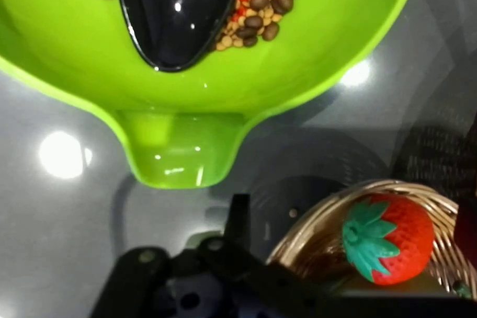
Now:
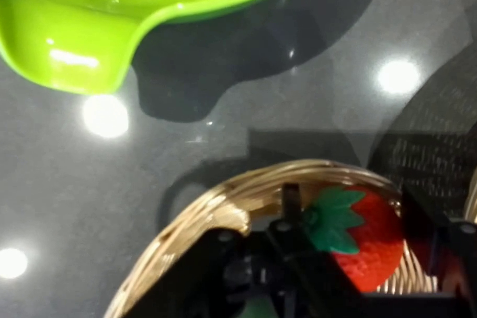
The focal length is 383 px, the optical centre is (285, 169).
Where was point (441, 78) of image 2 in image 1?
[436, 100]
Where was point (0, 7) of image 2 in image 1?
[130, 137]
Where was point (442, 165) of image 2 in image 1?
[448, 171]
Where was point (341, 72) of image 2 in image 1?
[355, 111]
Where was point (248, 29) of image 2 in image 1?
hidden
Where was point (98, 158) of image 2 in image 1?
[162, 226]
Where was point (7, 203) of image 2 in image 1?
[87, 282]
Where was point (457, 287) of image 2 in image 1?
on the gripper
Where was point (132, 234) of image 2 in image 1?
hidden
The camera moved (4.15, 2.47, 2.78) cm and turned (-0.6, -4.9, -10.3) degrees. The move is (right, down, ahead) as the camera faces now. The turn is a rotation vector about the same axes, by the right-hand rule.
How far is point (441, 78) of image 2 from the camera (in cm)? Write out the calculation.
Same point in image 1: (436, 100)
Lens distortion: small
With the camera's turn undone = (436, 100) rotated by (0.6, 4.9, 10.3) degrees = (486, 125)
Shift in y = 125 - 78 = 47 px
Pixels from centre = 125 - 169 = -44 px
Depth = (focal length * move down - pixels from centre * move ahead) / shift = (383 * 2.47 - (-44) * 2.78) / 47 = (946.01 - (-122.32)) / 47 = 1068.33 / 47 = 22.7 cm
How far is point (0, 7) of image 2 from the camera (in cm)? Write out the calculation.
Same point in image 1: (130, 137)
Lens distortion: small
With the camera's turn undone = (130, 137) rotated by (0.6, 4.9, 10.3) degrees = (175, 110)
Shift in x = 175 - 0 = 175 px
Pixels from centre = 175 - 285 = -110 px
Depth = (focal length * move right - pixels from centre * move ahead) / shift = (383 * 4.15 - (-110) * 2.78) / 175 = (1589.45 - (-305.8)) / 175 = 1895.25 / 175 = 10.8 cm
